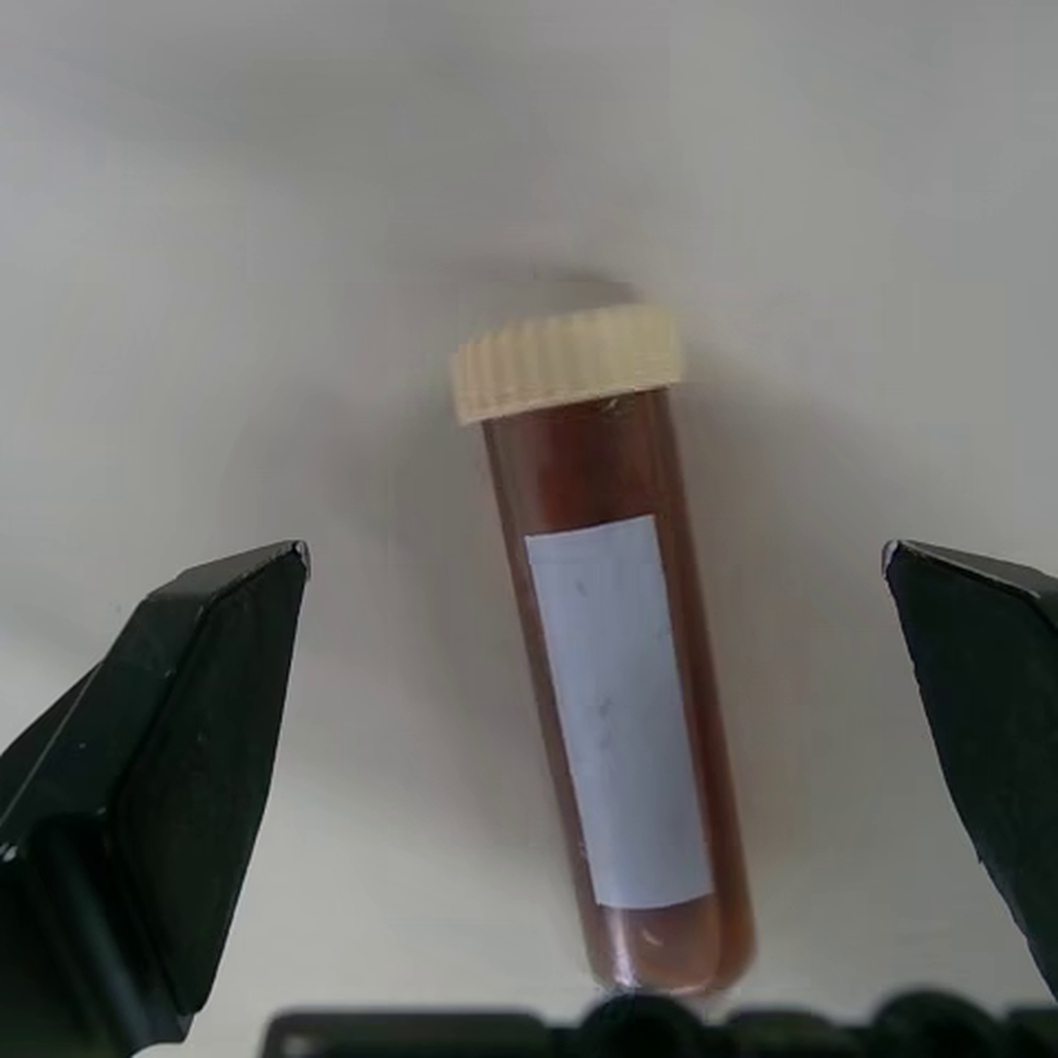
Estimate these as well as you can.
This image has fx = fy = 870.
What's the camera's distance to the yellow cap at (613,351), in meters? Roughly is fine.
Somewhere near 0.11 m.
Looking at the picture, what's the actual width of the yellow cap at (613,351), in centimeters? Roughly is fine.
Just about 1 cm.
